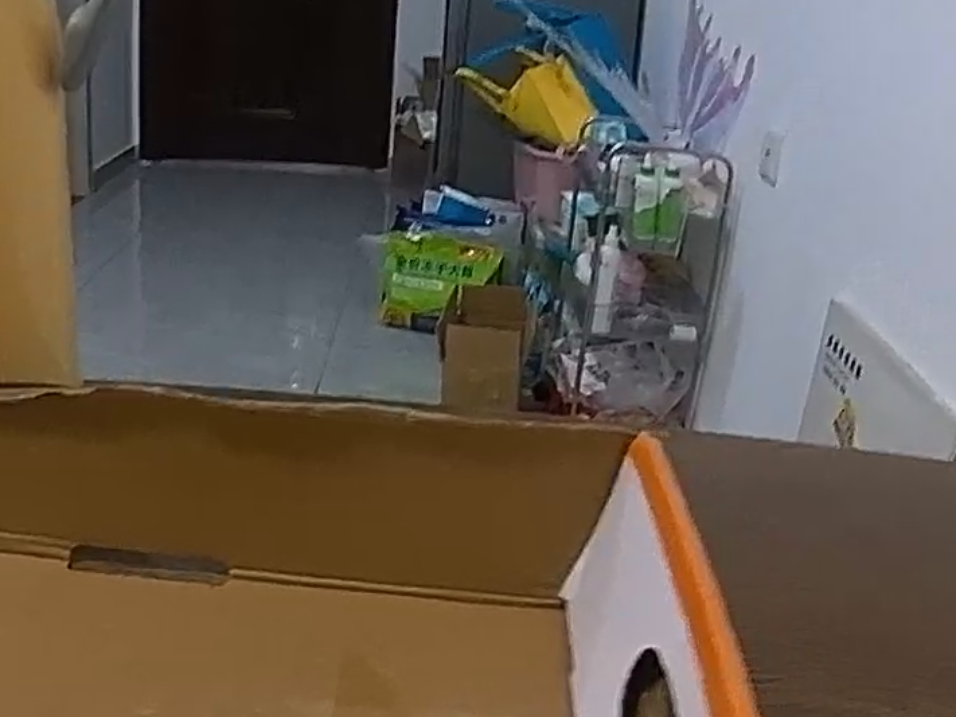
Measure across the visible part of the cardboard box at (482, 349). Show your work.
True span ~ 17.7 cm
Endpoints: (440, 349), (526, 349)
Span in the image = 526 - 440 = 86 px
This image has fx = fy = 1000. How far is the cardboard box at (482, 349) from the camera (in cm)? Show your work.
Distance from the camera = focal length * true span / span in the image = 1000 * 17.7 / 86 = 205.8 cm
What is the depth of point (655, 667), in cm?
24.8
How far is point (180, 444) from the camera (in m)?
0.33
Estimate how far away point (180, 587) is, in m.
0.34
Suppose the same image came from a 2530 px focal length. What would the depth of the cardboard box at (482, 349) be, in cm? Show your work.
Distance from the camera = focal length * true span / span in the image = 2530 * 17.7 / 86 = 520.7 cm
